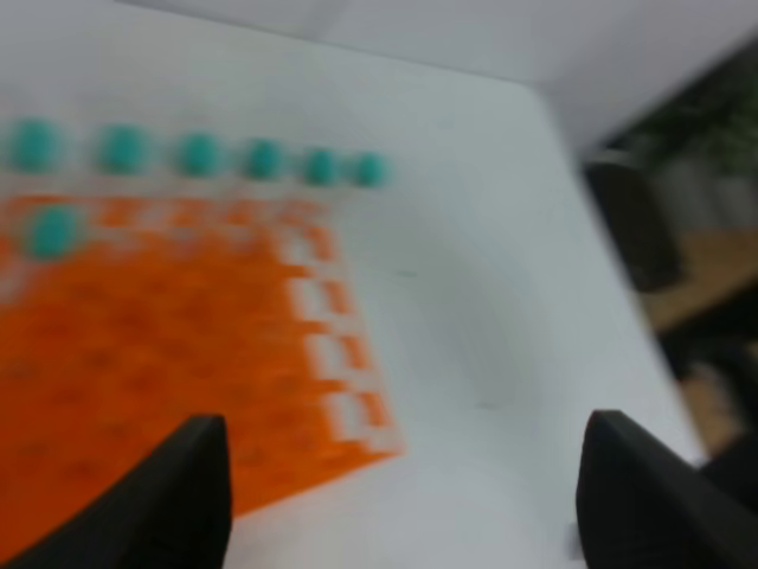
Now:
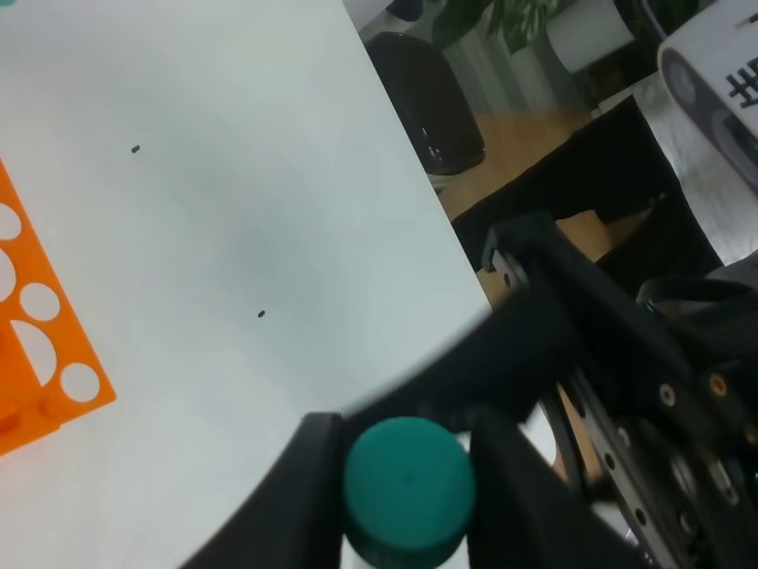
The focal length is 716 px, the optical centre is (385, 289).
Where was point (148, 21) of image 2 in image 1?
[415, 176]
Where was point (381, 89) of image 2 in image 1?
[592, 220]
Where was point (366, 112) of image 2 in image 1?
[579, 240]
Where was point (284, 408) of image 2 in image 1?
[508, 488]
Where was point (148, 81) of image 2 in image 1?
[414, 221]
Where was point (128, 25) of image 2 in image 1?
[401, 180]
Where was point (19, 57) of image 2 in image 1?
[334, 207]
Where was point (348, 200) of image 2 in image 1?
[562, 316]
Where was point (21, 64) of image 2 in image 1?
[335, 212]
